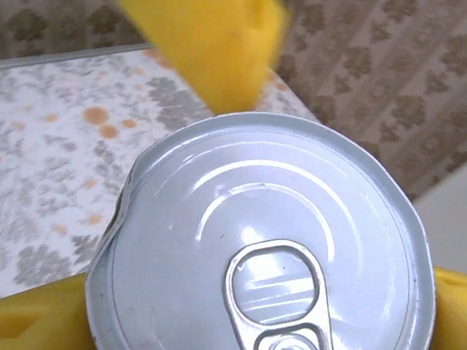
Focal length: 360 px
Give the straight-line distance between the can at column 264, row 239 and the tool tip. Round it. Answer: 2 cm.
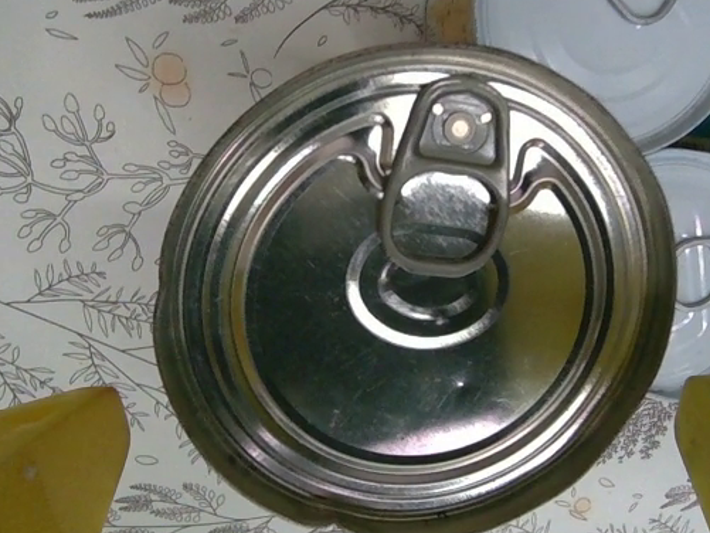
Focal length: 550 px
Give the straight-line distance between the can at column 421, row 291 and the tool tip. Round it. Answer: 2 cm.
